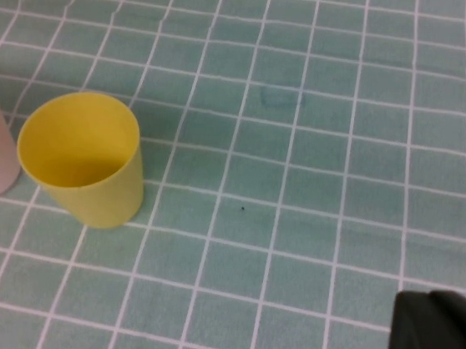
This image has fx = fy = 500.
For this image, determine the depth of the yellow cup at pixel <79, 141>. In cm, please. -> 38
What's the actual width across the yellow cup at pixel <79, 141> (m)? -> 0.10
